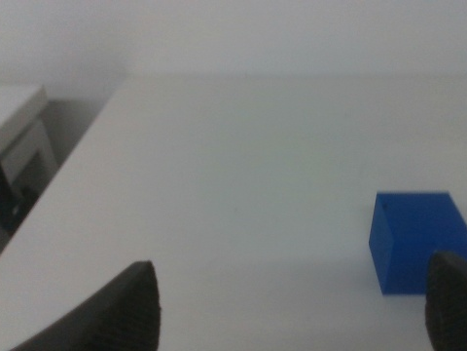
1. Is the pointing axis of your fingers within 5cm of the blue cube? Reply YES or NO.
NO
2. Determine if the end effector, advanced 35cm along its pointing direction, would still be short of the blue cube. Reply YES or NO.
NO
